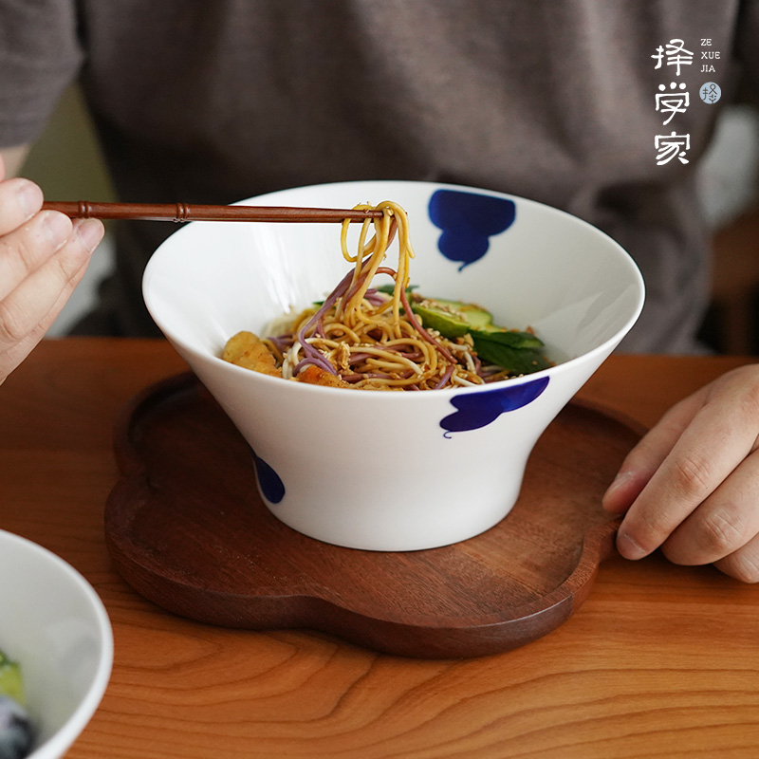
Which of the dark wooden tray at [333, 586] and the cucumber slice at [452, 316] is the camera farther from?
cucumber slice

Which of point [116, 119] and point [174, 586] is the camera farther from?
point [116, 119]

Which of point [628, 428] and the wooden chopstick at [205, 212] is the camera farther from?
point [628, 428]

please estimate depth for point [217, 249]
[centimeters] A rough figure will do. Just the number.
59

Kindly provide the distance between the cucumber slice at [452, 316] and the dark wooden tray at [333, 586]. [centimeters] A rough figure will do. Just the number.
16

